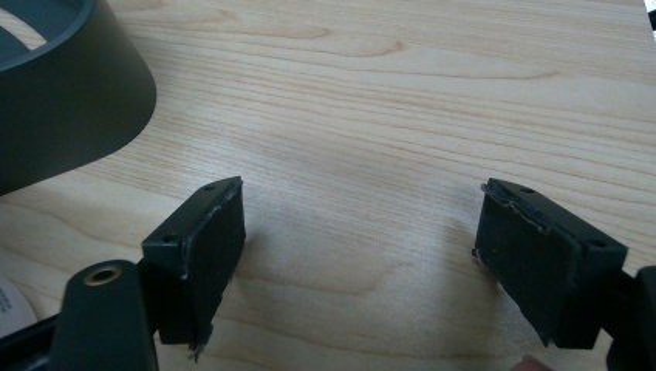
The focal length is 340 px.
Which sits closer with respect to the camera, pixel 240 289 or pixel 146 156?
pixel 240 289

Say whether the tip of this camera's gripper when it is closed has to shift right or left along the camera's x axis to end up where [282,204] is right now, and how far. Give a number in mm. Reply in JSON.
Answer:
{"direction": "left", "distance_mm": 24}

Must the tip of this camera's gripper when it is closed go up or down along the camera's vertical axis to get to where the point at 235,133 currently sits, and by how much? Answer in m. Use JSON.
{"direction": "up", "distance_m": 0.028}

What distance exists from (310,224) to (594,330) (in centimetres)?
7.3

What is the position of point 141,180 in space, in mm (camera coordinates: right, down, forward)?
(-64, -2, 115)

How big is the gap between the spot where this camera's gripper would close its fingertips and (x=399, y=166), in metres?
0.02

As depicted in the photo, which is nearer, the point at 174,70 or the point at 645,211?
the point at 645,211

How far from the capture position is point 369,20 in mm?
155

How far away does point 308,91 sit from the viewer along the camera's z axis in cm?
13.4

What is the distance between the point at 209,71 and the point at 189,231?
0.10m

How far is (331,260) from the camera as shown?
0.10m

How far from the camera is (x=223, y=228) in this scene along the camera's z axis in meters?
0.08

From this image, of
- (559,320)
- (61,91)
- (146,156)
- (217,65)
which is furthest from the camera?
(217,65)

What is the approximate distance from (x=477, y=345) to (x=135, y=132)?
0.434 ft

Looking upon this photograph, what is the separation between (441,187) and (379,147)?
0.085ft

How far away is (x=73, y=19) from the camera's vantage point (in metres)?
0.15

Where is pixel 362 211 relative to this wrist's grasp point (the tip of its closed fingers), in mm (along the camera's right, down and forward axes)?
(3, 0, -2)

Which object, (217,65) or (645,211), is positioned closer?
(645,211)

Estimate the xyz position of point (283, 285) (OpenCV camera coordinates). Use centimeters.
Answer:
(-1.3, 2.9, 9.9)

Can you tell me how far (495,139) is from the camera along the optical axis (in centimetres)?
12.3

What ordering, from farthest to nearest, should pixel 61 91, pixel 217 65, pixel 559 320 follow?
1. pixel 217 65
2. pixel 61 91
3. pixel 559 320

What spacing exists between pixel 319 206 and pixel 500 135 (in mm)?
73

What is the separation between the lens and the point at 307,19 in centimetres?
15.6

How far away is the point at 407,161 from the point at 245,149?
0.191ft

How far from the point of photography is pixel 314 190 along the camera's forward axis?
0.11 meters

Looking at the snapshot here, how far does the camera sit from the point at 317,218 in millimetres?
109

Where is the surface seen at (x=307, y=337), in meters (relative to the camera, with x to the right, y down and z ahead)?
(-0.005, 0.042, 0.092)
